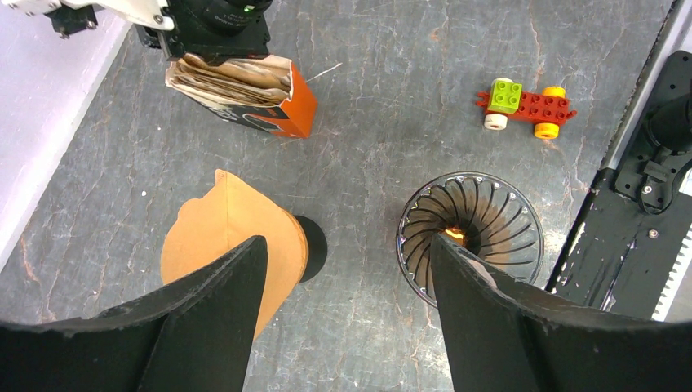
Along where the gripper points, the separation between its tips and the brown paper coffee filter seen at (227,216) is 9 centimetres.
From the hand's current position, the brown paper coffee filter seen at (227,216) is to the left.
